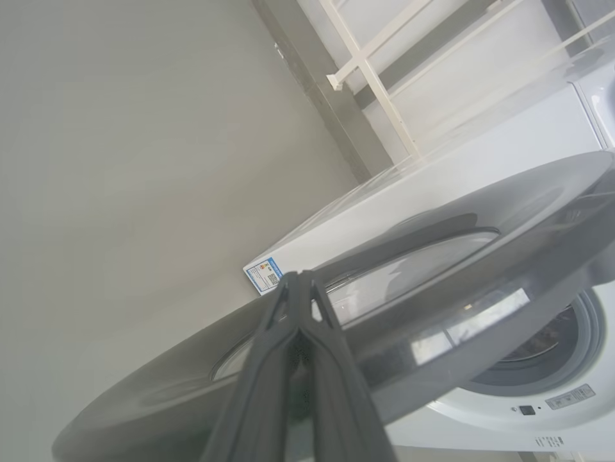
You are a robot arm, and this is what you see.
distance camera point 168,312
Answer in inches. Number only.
23.7
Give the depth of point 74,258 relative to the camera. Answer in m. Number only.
0.531
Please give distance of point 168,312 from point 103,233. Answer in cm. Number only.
18.9
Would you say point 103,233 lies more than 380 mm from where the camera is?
Yes.
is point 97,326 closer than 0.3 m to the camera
No.
